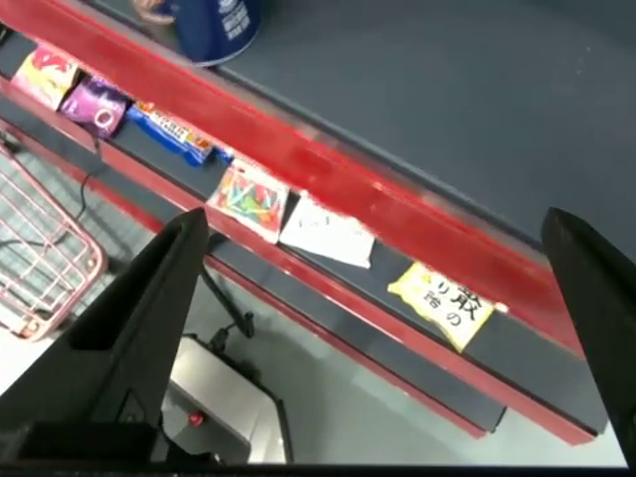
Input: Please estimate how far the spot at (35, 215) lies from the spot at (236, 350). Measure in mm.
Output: Approximately 699 millimetres
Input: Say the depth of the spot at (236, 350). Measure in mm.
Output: Approximately 1108 millimetres
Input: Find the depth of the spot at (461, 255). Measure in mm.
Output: Approximately 216 millimetres
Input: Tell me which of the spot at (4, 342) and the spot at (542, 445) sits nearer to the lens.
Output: The spot at (542, 445)
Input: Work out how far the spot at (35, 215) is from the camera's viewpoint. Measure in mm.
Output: Approximately 1260 millimetres
